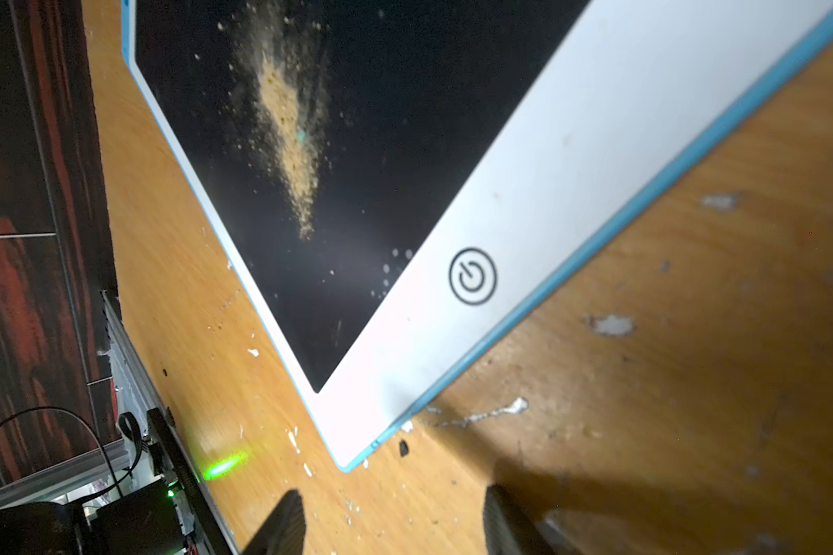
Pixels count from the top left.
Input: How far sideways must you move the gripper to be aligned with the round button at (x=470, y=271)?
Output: 2 centimetres to the right to line up with the round button at (x=470, y=271).
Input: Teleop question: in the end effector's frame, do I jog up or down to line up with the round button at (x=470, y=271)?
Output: In the gripper frame, the vertical direction toward the round button at (x=470, y=271) is up.
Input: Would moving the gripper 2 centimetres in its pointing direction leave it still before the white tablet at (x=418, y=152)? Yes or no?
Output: yes
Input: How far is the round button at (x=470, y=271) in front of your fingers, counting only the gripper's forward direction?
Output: That'd be 2 centimetres.
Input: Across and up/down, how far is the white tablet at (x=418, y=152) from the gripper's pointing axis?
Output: The sideways and vertical offset from the gripper's axis to the white tablet at (x=418, y=152) is 1 centimetre to the right and 8 centimetres up.
